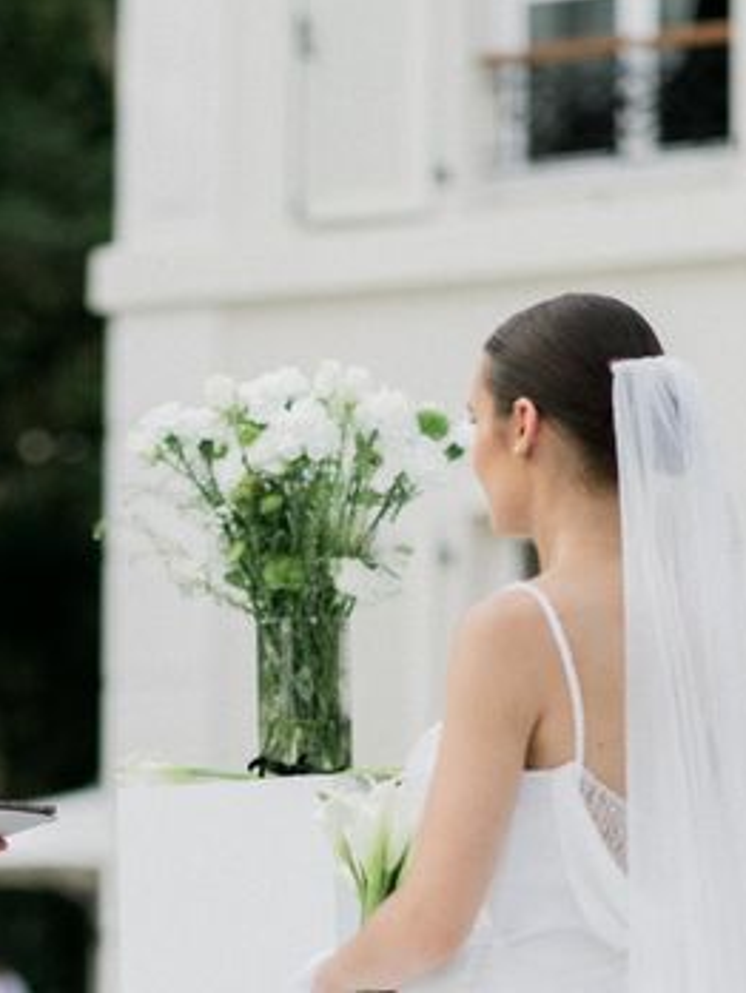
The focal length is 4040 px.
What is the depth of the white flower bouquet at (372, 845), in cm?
494.1
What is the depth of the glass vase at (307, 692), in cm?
552.0
